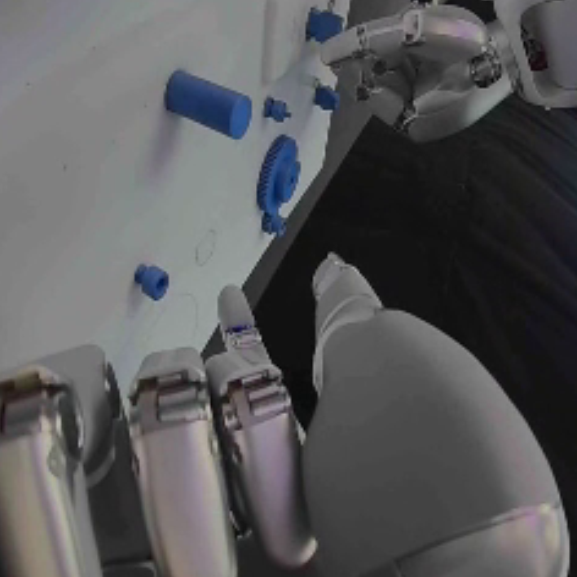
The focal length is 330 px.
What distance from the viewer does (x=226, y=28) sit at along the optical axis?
0.542 ft

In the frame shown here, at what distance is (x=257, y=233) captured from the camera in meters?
0.34

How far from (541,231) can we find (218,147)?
1.00 m

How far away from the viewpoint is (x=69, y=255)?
120mm

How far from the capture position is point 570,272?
73.2 centimetres

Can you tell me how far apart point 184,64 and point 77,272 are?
0.09 m

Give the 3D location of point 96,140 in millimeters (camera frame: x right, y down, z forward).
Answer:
(-76, -46, 115)

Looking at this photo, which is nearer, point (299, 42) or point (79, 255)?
point (79, 255)

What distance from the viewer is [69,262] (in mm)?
121

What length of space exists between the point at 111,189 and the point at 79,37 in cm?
5.2

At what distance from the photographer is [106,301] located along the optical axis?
15.0 cm

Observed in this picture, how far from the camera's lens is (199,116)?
13.8 centimetres

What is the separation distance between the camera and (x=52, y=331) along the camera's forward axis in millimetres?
121

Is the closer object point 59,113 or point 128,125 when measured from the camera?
point 59,113

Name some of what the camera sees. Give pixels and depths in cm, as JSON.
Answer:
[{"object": "small blue peg", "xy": [152, 279], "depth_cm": 16.2}]

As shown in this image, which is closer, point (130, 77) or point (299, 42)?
point (130, 77)

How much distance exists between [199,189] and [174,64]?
0.07 m

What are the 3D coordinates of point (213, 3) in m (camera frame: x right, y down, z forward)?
(-0.042, -0.116, 0.147)
